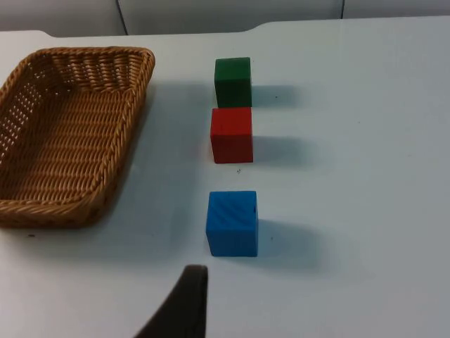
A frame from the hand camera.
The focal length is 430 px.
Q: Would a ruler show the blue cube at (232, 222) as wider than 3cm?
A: Yes.
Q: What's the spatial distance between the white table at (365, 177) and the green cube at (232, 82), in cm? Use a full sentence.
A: The segment joining the white table at (365, 177) and the green cube at (232, 82) has a length of 21cm.
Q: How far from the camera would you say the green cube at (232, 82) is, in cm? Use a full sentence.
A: The camera sees the green cube at (232, 82) at a depth of 57cm.
